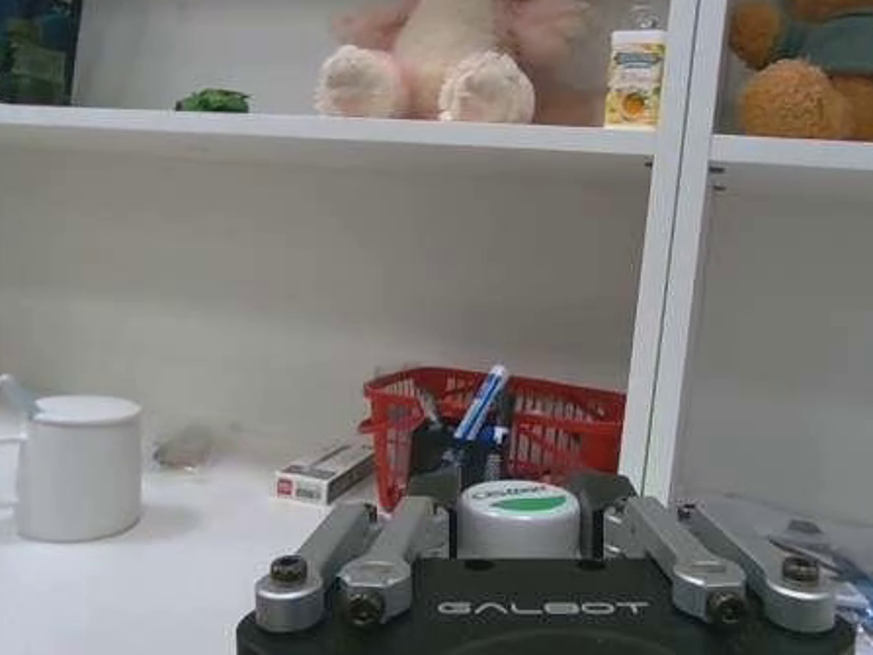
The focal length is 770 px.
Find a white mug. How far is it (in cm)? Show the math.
Location: (79, 478)
Endpoints: (55, 397), (55, 540)
Size in the image = 540 - 397 = 143 px
True size ≈ 10.9 cm
Distance = focal length × true size / size in the image = 770 × 10.9 / 143 = 58.7 cm
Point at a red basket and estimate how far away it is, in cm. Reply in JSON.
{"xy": [569, 427], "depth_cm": 62.9}
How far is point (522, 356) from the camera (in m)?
0.827
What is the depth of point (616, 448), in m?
0.636
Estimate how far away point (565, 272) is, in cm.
80.7
